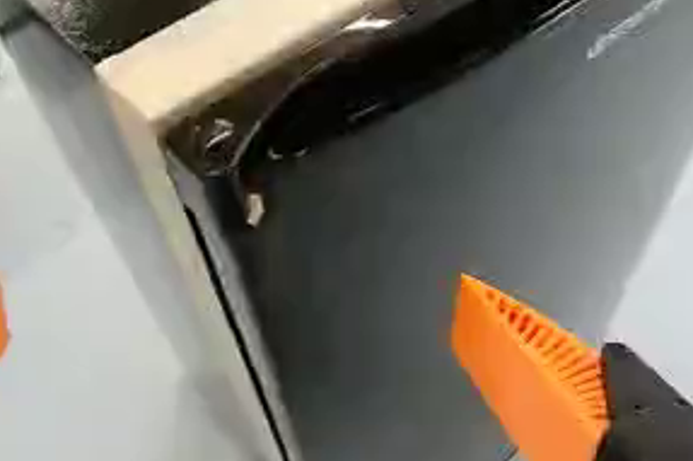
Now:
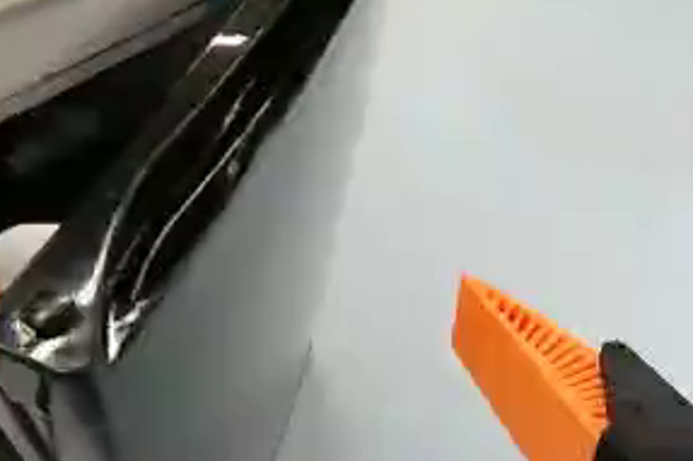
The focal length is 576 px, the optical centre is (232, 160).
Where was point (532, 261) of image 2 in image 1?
out of view
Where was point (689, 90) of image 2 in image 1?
out of view
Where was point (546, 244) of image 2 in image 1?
out of view
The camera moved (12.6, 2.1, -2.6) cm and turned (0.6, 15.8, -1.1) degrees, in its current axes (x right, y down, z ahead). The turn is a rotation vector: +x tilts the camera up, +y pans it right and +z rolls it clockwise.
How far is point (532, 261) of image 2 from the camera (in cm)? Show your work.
Same point in image 1: out of view, so can't triangulate
Depth by eye: about 112.5 cm
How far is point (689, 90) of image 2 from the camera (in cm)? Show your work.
Same point in image 1: out of view, so can't triangulate
Depth by eye: about 154.9 cm
